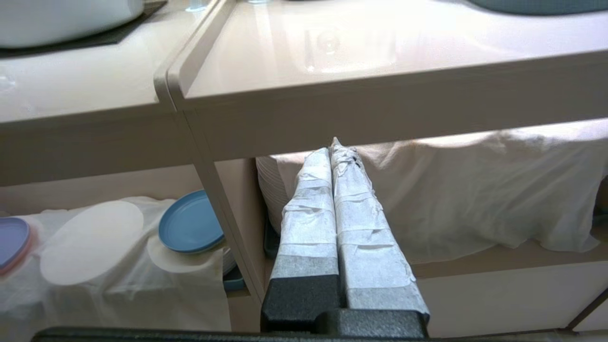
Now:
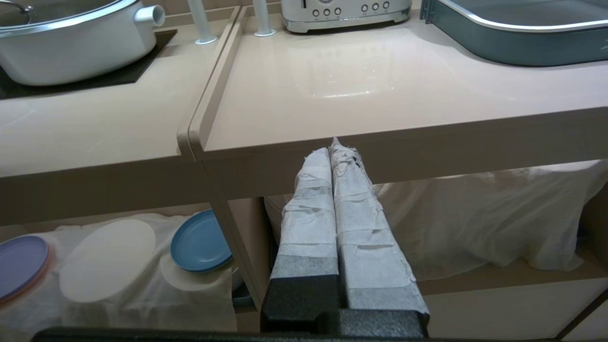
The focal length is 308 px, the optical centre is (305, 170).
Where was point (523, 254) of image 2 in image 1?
[534, 235]
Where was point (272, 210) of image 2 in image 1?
[265, 184]
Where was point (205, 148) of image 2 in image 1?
[186, 95]
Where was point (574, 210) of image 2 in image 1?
[591, 186]
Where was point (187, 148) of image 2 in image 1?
[166, 94]
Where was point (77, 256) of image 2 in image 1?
[60, 238]
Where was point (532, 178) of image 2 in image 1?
[546, 149]
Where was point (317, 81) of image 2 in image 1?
[314, 36]
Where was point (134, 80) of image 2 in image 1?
[116, 42]
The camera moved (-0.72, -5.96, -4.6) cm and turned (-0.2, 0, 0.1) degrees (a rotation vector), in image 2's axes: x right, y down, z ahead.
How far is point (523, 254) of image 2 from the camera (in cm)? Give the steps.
Same point in image 1: (534, 235)
Lens distortion: small
Corrected for the turn = (534, 235) rotated by (0.2, 0, -0.1) degrees = (534, 233)
Shift in y = 233 - 254 = -21 px
Pixels from centre = 233 - 170 = 63 px
Depth = (focal length * move down - pixels from centre * move ahead) / shift = (308 * (-5.96) - 63 * (-4.6)) / (-21) = (-1835.68 - (-289.8)) / (-21) = -1545.88 / (-21) = 73.6 cm
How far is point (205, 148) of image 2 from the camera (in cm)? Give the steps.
Same point in image 1: (186, 95)
Lens distortion: small
Corrected for the turn = (186, 95) rotated by (0.2, 0, -0.1) degrees = (186, 94)
Shift in y = 94 - 148 = -54 px
Pixels from centre = 94 - 170 = -76 px
Depth = (focal length * move down - pixels from centre * move ahead) / shift = (308 * (-5.96) - (-76) * (-4.6)) / (-54) = (-1835.68 - 349.6) / (-54) = -2185.28 / (-54) = 40.5 cm
